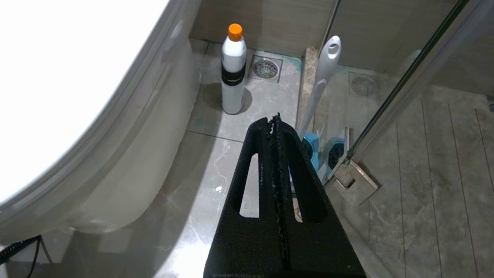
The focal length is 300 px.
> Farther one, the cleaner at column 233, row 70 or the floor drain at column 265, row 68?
the floor drain
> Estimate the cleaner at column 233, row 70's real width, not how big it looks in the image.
0.059 m
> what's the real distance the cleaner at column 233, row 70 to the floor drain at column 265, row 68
0.251 m
